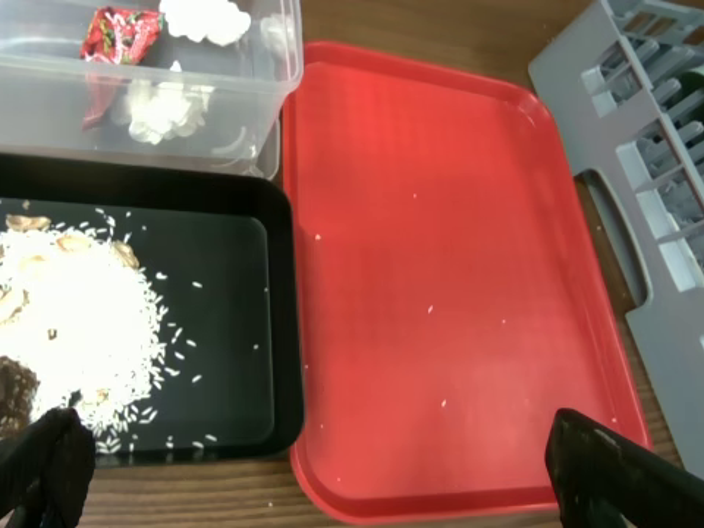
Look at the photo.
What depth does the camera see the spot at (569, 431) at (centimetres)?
About 9.0 centimetres.
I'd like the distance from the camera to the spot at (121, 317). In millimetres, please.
Around 300 millimetres.
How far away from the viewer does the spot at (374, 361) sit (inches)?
Roughly 13.9 inches from the viewpoint.
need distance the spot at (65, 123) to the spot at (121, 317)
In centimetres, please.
Around 13.4 centimetres.
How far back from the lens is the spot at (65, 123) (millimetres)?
The depth is 303 millimetres.
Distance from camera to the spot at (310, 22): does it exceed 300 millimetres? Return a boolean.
True
